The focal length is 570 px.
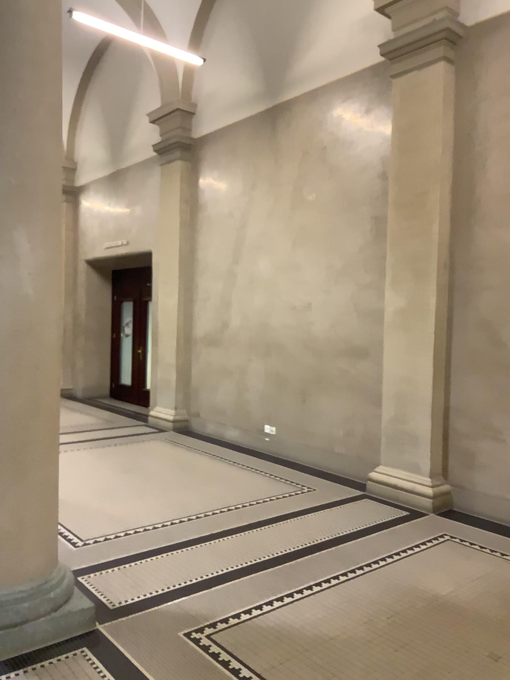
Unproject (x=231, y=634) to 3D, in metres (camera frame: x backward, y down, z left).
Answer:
(-2.91, 1.54, 0.12)

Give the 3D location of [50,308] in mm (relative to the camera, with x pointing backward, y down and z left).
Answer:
(-2879, -123, 1026)

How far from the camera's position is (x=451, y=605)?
10.7ft

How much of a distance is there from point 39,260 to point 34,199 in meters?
0.30

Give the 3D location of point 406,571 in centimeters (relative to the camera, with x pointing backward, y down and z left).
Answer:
(-370, 154, -99)

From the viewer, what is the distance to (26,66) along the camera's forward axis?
276cm

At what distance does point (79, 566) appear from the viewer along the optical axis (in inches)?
143

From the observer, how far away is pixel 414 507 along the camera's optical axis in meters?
4.99

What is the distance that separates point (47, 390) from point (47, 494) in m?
0.54

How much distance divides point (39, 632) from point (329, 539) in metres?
2.13

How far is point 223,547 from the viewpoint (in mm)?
3996

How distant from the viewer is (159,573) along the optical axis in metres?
3.55

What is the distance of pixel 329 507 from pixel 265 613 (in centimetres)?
193

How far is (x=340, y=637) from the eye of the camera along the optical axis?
115 inches

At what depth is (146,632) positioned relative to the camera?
2.91 meters

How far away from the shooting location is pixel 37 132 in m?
2.79
